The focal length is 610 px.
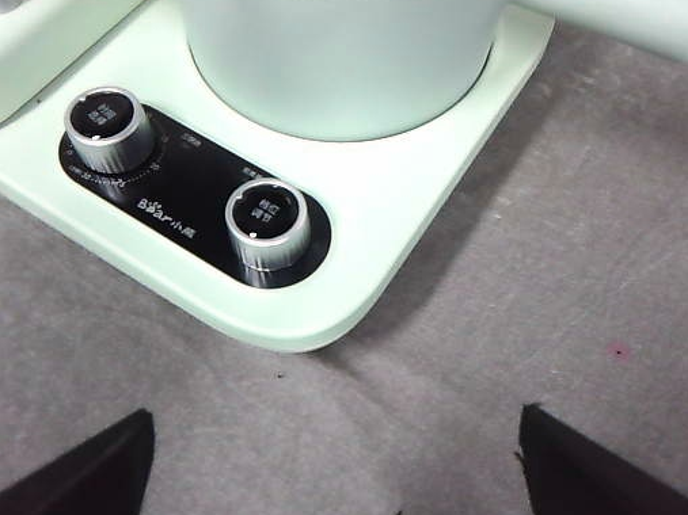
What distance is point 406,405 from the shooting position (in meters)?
0.282

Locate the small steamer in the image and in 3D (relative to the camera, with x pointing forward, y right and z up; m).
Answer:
(338, 53), at (0.239, -0.002, 0.079)

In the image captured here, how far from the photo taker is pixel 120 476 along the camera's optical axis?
10.4 centimetres

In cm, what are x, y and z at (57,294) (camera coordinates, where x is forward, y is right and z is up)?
(30.6, -14.4, -1.9)

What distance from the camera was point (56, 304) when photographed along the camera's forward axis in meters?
0.303

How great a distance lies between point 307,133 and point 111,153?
0.086m

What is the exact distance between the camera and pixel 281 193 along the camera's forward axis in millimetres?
248

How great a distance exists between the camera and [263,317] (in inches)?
9.51

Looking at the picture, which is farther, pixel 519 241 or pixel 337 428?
pixel 519 241

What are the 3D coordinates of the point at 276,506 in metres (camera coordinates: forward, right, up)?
(0.260, -0.029, -0.107)

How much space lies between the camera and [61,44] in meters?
0.291

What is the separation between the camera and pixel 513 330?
0.993ft

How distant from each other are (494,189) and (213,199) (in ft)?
0.525

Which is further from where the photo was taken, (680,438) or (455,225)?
(455,225)

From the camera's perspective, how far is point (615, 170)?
35.1 cm

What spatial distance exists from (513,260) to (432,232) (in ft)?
0.147

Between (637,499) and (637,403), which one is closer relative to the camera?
(637,499)

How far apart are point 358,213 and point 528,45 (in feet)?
0.440
